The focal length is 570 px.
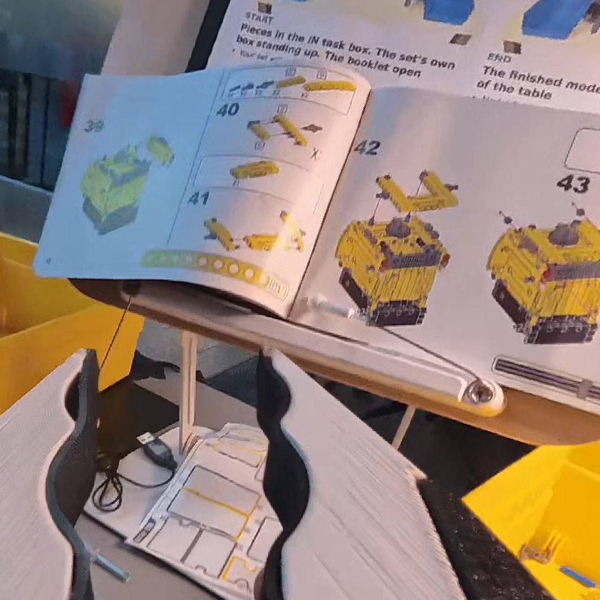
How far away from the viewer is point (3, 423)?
9.5 cm

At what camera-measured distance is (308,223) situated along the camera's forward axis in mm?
314

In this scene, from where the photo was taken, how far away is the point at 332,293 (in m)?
0.317

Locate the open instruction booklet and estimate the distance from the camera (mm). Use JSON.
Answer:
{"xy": [389, 217], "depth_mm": 320}

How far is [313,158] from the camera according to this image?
31.4cm

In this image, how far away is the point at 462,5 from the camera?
1.145ft

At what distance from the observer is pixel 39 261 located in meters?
0.342

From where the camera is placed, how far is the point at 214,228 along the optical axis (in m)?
0.297
